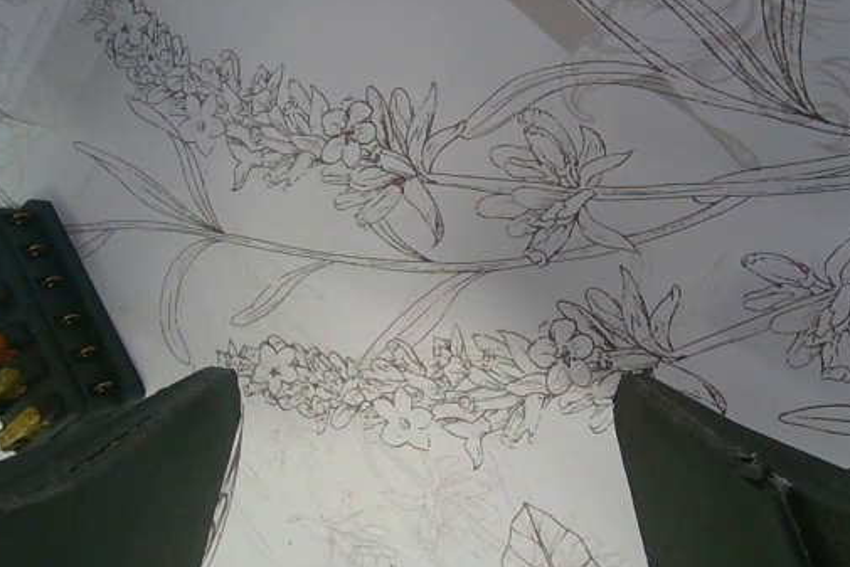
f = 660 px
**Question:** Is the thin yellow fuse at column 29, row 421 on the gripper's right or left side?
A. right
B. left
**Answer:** B

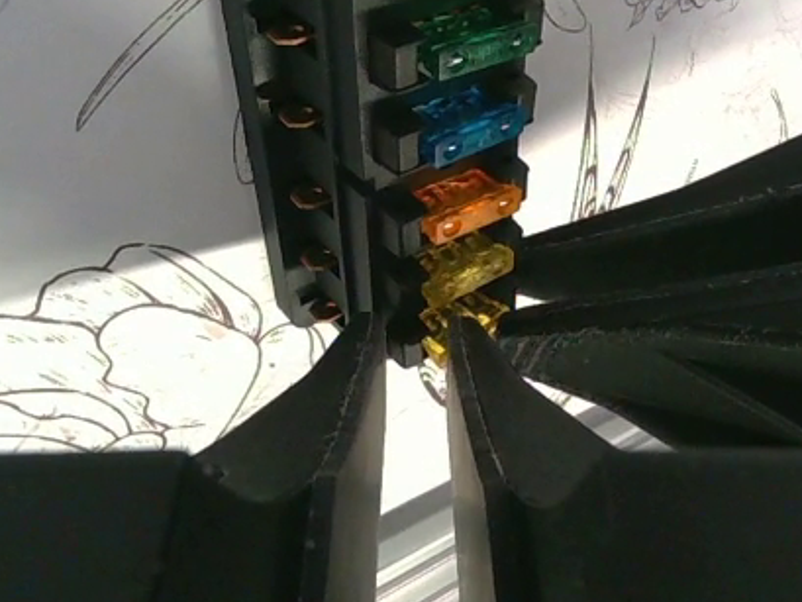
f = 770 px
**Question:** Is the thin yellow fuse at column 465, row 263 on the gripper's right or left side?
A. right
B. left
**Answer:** A

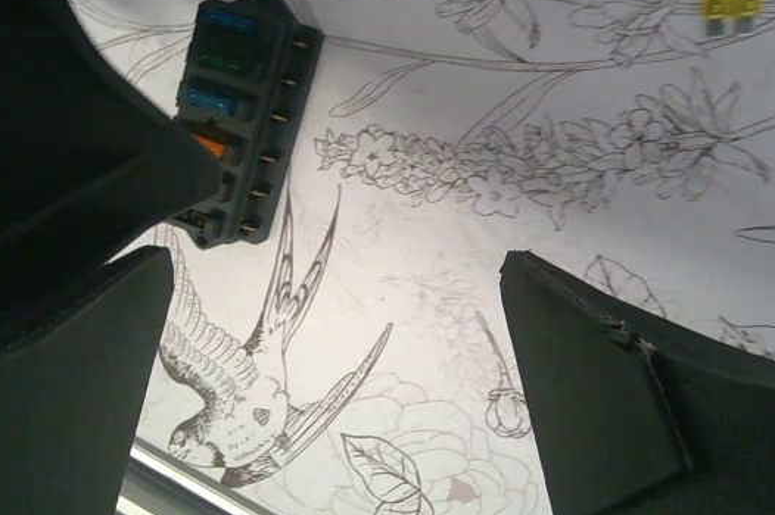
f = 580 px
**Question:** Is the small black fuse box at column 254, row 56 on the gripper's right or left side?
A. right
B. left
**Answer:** B

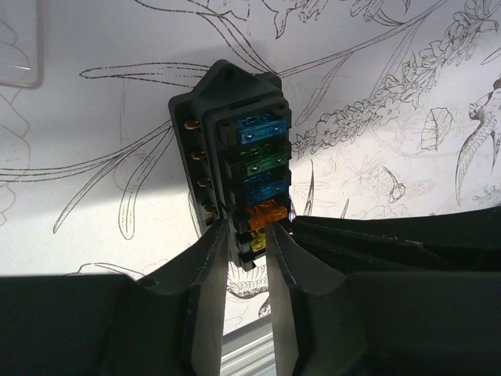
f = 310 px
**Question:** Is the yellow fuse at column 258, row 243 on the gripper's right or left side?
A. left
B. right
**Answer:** B

